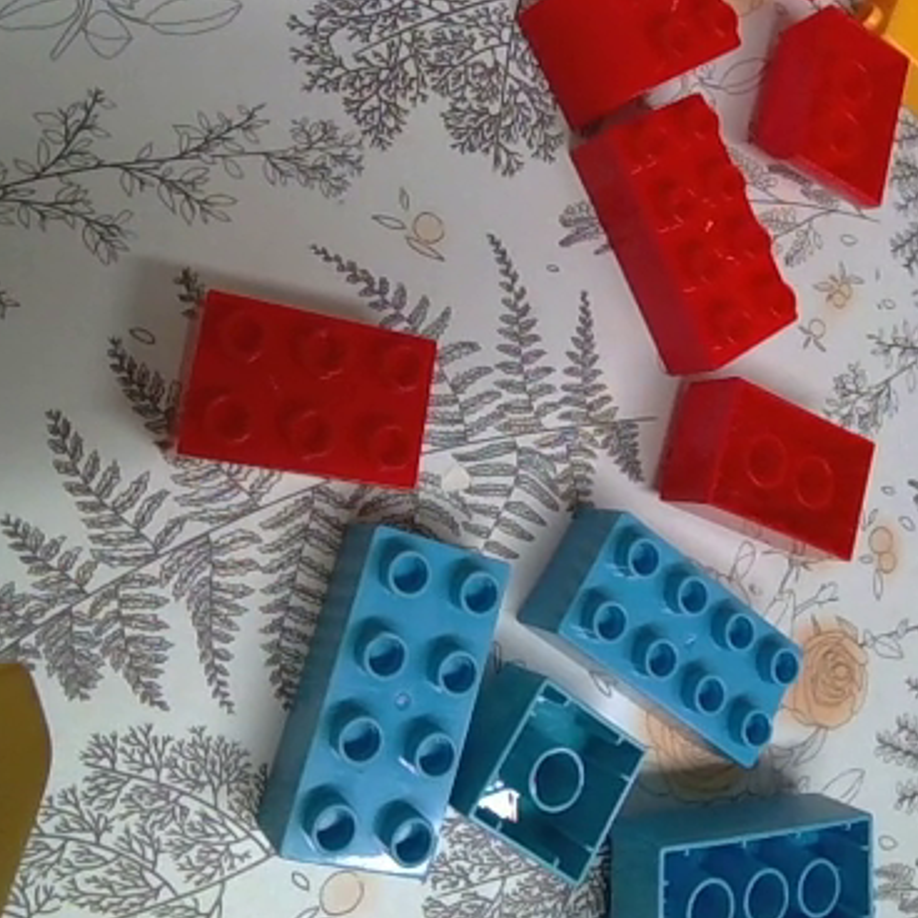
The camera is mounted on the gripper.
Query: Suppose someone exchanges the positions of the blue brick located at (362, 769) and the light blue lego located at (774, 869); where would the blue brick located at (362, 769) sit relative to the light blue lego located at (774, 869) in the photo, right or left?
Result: right
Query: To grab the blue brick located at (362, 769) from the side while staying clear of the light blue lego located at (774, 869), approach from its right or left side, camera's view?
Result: left
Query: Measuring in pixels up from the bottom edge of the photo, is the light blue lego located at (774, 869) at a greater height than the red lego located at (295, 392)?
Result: no
